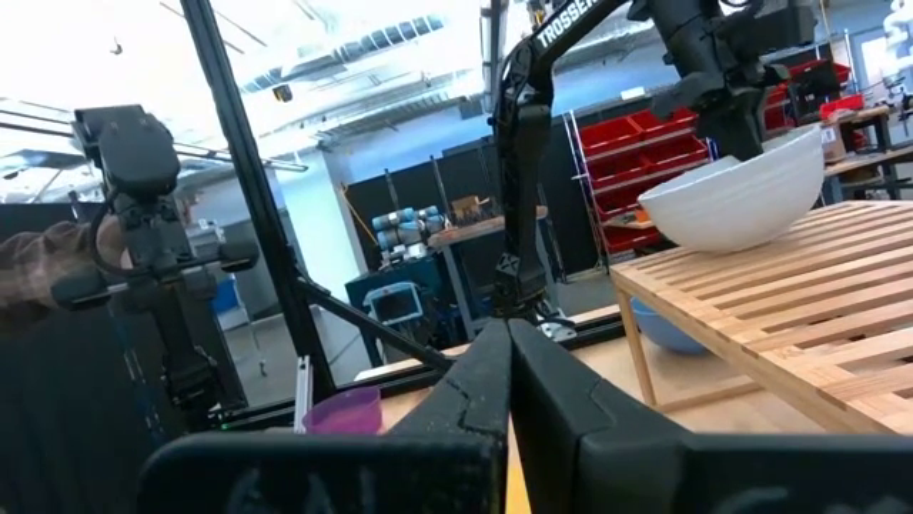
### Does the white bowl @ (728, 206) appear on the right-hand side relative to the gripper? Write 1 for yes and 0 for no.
1

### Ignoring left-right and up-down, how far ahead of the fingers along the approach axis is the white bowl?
roughly 9.6 inches

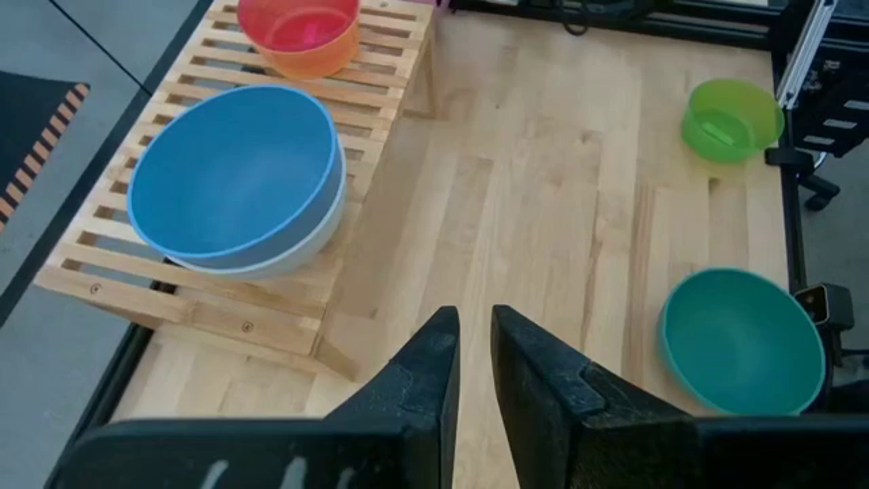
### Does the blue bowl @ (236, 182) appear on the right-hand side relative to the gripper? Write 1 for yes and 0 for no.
0

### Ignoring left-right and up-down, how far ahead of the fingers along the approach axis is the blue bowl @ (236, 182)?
roughly 10.2 inches

